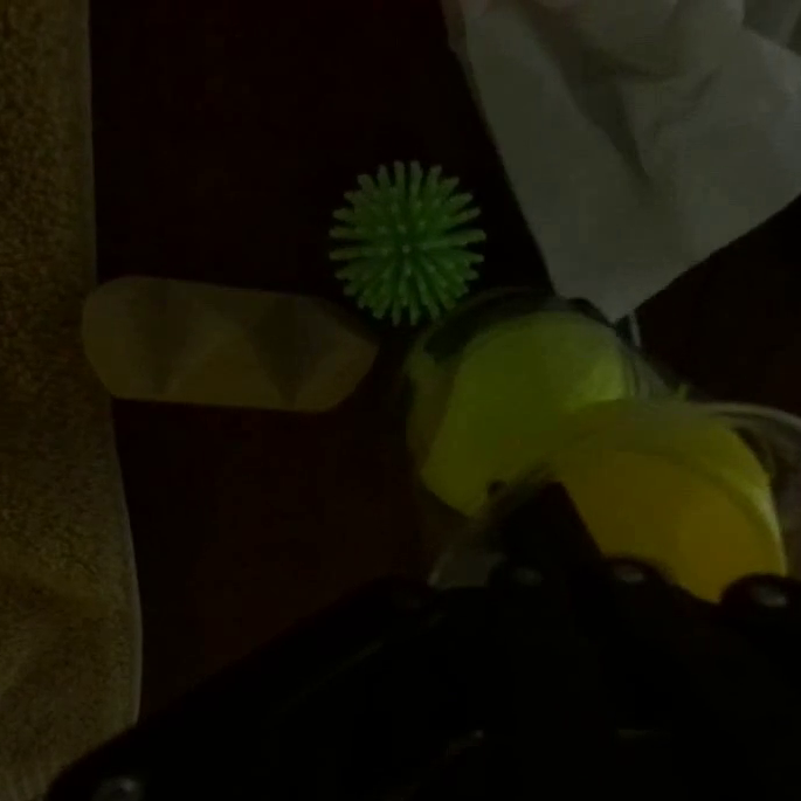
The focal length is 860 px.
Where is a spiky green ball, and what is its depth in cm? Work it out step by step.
Location: (406, 214)
Edges: (364, 307), (447, 178)
Apparent size = √((447 - 364)² + (307 - 178)²) = 153 px
True size ≈ 3.9 cm
Distance from the camera = focal length × true size / apparent size = 860 × 3.9 / 153 = 21.9 cm
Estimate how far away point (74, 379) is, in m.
0.23
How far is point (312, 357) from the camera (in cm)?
23.0
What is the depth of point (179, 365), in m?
0.22
